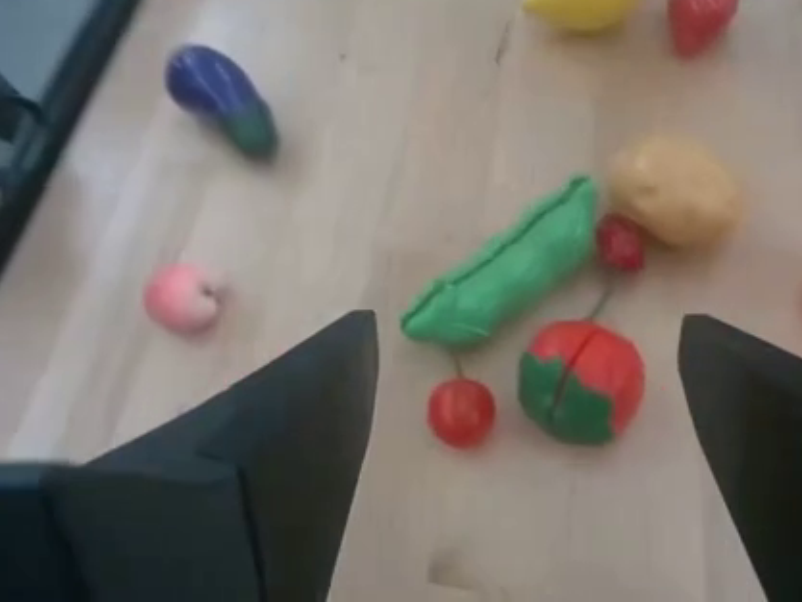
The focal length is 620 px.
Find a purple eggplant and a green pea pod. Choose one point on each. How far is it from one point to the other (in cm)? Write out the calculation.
Purple eggplant: pixel (210, 85), depth: about 30.3 cm
Green pea pod: pixel (535, 254), depth: about 24.4 cm
Difference in the image plane: about 17.3 cm
Depth difference = 30.3 - 24.4 = 5.9 cm
Distance = sqrt(difference in the image plane^2 + depth difference^2) = sqrt(17.3^2 + 5.9^2) = 18.3 cm
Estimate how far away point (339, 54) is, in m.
0.346
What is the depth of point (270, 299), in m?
0.281
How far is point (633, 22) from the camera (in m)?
0.329
